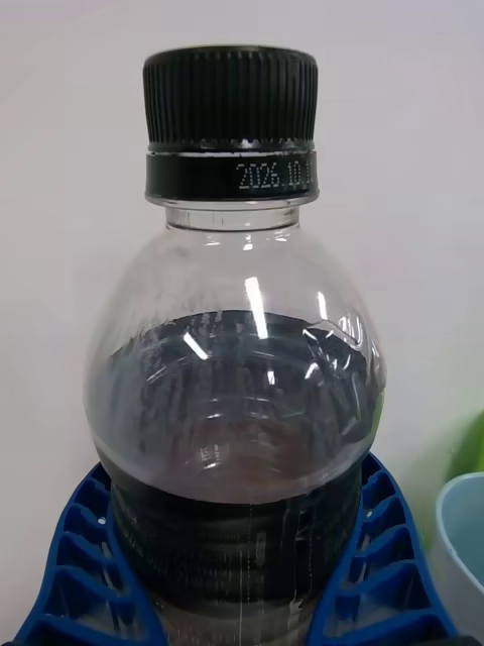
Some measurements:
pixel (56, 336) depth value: 209mm
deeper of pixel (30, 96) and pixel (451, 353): pixel (451, 353)
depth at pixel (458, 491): 325mm
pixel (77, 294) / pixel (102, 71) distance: 107mm
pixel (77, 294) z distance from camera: 207mm
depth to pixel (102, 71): 183mm
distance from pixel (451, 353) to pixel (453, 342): 12mm
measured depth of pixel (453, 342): 373mm
